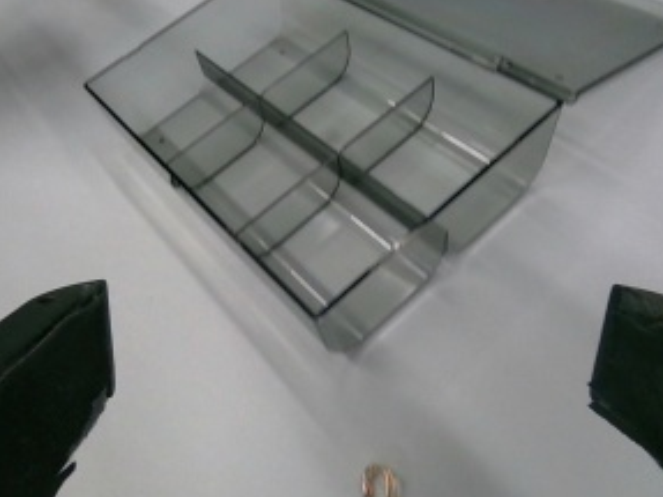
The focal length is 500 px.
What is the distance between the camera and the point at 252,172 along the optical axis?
0.252 m

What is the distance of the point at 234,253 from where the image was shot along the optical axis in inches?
9.13

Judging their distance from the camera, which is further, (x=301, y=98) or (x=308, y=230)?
(x=301, y=98)

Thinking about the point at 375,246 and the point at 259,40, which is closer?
the point at 375,246

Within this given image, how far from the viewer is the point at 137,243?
244 millimetres

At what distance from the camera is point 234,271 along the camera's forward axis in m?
0.226

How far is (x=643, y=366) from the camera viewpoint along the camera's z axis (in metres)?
0.077

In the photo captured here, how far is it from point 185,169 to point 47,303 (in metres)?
0.176

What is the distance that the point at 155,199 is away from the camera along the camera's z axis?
0.843 feet

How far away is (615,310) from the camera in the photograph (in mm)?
81

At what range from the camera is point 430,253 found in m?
0.191

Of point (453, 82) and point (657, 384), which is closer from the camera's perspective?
point (657, 384)

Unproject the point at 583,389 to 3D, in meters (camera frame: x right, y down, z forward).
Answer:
(0.087, 0.049, 0.179)

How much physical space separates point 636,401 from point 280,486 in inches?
5.23

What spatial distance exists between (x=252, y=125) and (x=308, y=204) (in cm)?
5.5

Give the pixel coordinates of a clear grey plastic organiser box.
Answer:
[319, 165]

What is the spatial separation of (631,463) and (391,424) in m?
0.077

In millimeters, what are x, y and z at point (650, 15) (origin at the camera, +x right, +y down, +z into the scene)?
(161, -118, 267)
